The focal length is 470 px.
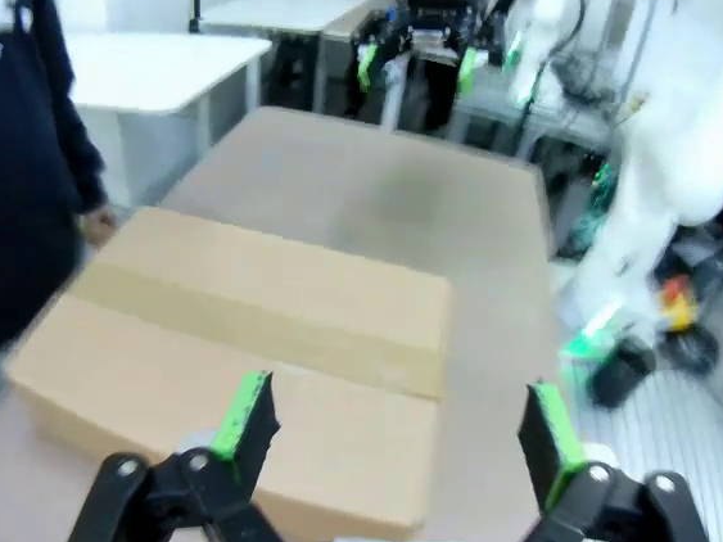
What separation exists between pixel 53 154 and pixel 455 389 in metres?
0.548

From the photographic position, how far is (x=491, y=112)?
60.77 inches

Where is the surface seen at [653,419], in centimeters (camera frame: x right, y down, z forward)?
(48.7, 24.7, 64.4)

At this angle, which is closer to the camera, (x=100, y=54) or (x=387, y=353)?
(x=387, y=353)

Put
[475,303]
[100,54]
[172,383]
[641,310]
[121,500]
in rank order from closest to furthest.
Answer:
[121,500]
[172,383]
[475,303]
[641,310]
[100,54]

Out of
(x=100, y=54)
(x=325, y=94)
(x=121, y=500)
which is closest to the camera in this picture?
(x=121, y=500)

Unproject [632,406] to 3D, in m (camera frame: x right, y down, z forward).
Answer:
(0.451, 0.225, 0.662)

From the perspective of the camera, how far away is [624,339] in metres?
0.657

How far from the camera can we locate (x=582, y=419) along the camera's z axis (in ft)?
2.105

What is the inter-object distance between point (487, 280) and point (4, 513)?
2.089 ft

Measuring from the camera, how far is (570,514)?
0.078 metres

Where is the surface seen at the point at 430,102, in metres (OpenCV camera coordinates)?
(0.371, -0.907, 2.374)

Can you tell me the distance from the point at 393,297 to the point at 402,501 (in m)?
0.193

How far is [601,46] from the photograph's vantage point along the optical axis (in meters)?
2.129

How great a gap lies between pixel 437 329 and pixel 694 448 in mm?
585

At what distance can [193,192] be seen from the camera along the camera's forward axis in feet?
2.250

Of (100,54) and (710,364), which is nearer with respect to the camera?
(710,364)

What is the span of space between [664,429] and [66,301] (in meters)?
0.854

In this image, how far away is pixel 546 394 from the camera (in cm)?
12.4

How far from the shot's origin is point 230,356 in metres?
0.360

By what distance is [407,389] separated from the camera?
358mm

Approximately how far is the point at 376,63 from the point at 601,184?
1792 mm
